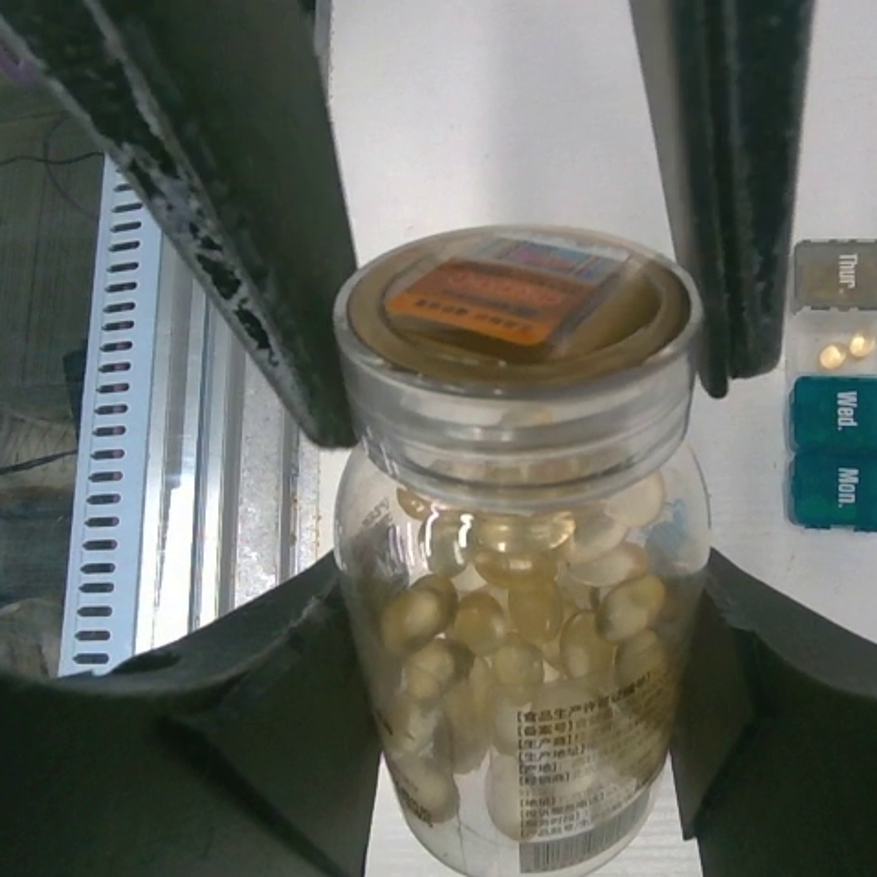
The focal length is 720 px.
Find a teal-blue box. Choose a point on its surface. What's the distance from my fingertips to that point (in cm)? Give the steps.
Where the fingertips would meet: pixel (527, 530), depth ≈ 14.9 cm
Teal-blue box: pixel (839, 413), depth ≈ 27.0 cm
Ahead = object depth - fingertip depth = 27.0 - 14.9 = 12.1 cm
Right of the fingertips ≈ 11.7 cm
Down from the fingertips ≈ -3.0 cm
Distance = √(ahead² + right² + down²) = √(12.1² + 11.7² + (-3.0)²) = 17.1 cm
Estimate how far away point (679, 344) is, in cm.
7.2
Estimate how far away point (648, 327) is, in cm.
7.3
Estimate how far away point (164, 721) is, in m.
0.05
